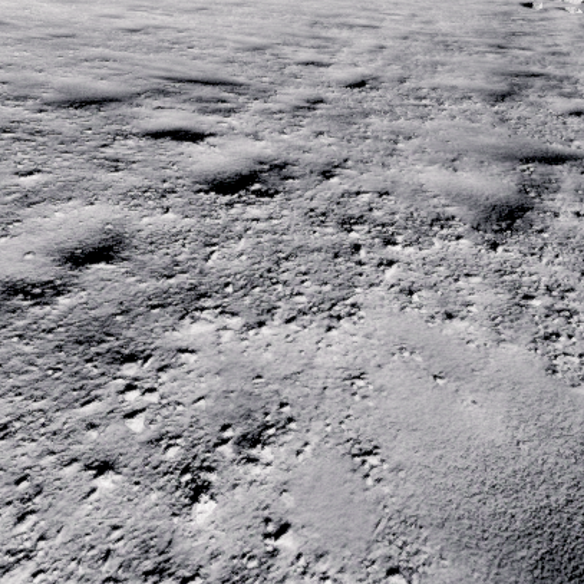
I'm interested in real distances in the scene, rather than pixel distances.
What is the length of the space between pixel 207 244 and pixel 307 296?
0.75 m

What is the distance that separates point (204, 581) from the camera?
4.80 feet

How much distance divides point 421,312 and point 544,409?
2.40 ft

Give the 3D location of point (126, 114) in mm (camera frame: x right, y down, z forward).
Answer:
(-1658, -1794, 4377)

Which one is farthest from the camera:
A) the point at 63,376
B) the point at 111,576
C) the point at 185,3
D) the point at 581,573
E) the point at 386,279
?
the point at 185,3

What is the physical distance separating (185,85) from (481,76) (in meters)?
5.20

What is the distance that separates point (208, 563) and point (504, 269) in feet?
8.22

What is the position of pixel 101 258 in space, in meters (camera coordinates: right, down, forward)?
(-1.08, -0.20, 2.57)

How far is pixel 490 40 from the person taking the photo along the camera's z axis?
10078 millimetres

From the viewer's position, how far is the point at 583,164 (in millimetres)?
4802

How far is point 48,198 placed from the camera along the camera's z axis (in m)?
2.94

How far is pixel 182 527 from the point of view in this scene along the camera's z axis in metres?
1.57

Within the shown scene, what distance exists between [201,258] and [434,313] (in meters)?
1.37

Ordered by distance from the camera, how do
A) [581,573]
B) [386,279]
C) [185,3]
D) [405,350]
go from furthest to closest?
[185,3]
[386,279]
[405,350]
[581,573]

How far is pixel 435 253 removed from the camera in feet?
10.3

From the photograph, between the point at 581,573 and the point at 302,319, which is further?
the point at 302,319

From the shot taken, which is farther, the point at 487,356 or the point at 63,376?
the point at 487,356

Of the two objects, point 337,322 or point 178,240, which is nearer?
point 337,322

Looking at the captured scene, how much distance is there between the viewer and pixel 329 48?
8196 mm

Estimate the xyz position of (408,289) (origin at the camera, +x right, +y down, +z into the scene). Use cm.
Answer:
(69, -3, 277)

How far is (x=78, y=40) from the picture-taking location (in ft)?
21.0

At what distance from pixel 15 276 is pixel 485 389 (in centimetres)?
237

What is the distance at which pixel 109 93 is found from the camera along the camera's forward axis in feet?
15.6
